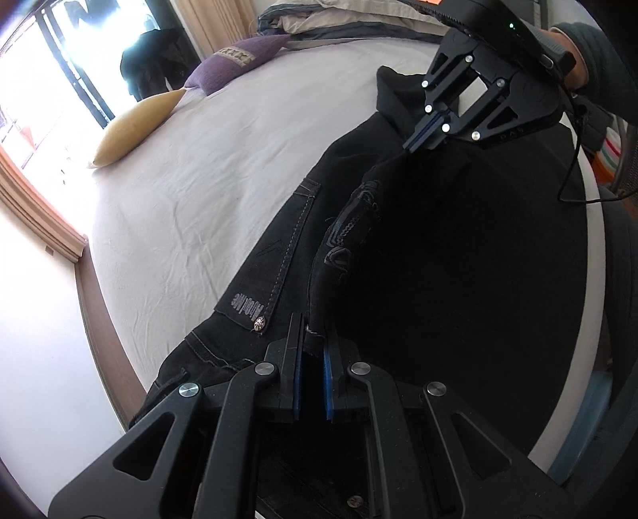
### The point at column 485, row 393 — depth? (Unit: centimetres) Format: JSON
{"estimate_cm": 10.5}

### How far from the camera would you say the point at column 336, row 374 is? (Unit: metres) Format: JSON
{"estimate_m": 0.077}

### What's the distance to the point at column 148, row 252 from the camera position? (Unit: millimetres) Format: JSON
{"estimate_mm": 334}

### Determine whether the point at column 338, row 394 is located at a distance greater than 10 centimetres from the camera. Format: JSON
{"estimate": false}

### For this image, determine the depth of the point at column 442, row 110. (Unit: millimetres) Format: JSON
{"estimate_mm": 169}

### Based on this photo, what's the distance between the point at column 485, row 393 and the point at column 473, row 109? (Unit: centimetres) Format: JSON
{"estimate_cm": 20.8}

